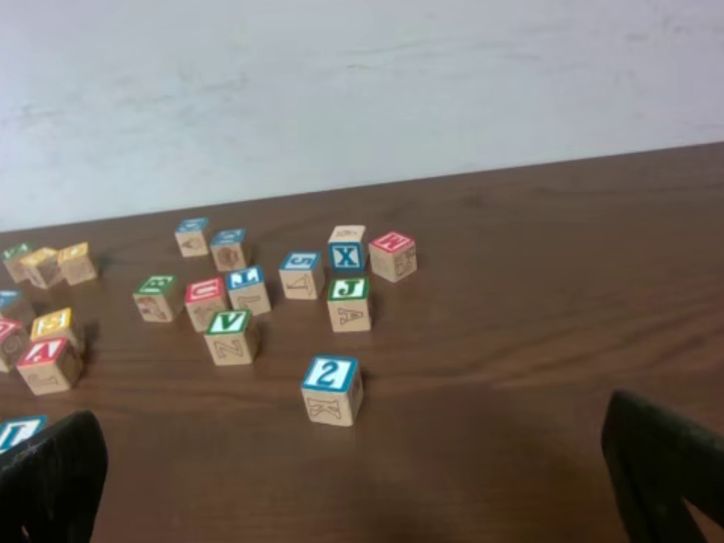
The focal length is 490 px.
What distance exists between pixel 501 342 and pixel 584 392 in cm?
6.4

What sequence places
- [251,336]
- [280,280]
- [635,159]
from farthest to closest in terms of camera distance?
[635,159]
[280,280]
[251,336]

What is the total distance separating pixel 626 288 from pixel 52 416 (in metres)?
0.436

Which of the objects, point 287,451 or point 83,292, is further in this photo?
point 83,292

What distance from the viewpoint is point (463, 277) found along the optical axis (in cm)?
42.2

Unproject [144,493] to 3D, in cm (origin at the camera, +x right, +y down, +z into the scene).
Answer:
(-12.7, 12.9, 27.9)

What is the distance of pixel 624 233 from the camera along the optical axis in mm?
448

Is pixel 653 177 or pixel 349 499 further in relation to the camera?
pixel 653 177

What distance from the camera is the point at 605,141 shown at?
589 mm

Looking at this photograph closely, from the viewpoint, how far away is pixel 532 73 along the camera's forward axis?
0.547m

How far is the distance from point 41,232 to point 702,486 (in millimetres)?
737

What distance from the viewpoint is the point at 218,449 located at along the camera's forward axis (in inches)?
11.81

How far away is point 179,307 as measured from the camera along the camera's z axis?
0.427 metres

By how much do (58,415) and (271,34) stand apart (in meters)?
0.420

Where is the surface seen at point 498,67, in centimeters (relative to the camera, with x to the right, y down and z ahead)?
(14.9, -22.5, 54.3)

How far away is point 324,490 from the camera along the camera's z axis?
268 mm

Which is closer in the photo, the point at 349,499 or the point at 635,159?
the point at 349,499

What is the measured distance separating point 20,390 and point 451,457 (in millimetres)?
329

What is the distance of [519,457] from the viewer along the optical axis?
0.271 meters

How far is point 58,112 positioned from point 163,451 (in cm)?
46.5

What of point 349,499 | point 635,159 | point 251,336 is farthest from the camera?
point 635,159

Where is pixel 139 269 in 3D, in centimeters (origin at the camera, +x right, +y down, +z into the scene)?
(-23.5, -0.2, 50.8)

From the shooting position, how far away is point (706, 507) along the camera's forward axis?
0.071 m
